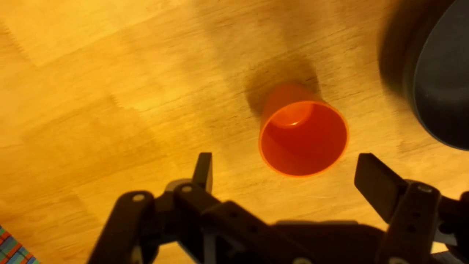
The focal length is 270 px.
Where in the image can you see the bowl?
(445, 85)

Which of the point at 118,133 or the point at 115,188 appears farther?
the point at 115,188

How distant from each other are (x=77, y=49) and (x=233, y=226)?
28.4 centimetres

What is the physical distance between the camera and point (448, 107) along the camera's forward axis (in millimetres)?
291

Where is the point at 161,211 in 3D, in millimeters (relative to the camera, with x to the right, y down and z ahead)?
(-30, 32, 109)

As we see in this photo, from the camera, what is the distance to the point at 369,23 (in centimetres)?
26.6

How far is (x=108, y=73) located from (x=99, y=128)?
7.3 centimetres

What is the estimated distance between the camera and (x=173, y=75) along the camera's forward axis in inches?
11.59

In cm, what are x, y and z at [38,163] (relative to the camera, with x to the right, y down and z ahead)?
(-25.8, 3.9, 35.3)

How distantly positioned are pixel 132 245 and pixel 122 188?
31.6 centimetres

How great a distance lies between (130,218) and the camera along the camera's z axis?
95 millimetres

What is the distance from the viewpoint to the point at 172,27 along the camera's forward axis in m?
0.27

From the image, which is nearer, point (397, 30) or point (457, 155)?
point (397, 30)

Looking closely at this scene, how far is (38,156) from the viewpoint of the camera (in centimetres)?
34.8

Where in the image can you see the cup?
(304, 141)

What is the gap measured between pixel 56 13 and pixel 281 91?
238 mm

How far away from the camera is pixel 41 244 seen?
1.397 feet

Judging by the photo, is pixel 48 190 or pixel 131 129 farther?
pixel 48 190

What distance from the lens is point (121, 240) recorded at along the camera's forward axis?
0.09 meters
